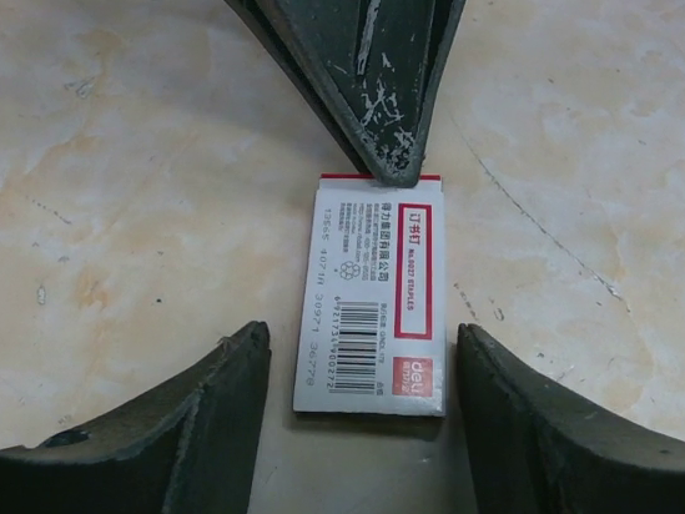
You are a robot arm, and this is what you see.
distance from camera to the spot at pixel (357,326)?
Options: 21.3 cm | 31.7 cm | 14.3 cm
14.3 cm
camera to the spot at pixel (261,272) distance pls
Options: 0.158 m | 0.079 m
0.158 m
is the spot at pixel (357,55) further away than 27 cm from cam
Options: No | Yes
No
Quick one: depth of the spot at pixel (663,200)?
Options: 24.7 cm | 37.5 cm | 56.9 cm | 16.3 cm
16.3 cm
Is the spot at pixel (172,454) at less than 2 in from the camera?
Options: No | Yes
No
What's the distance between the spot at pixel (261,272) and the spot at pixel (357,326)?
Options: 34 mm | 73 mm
34 mm
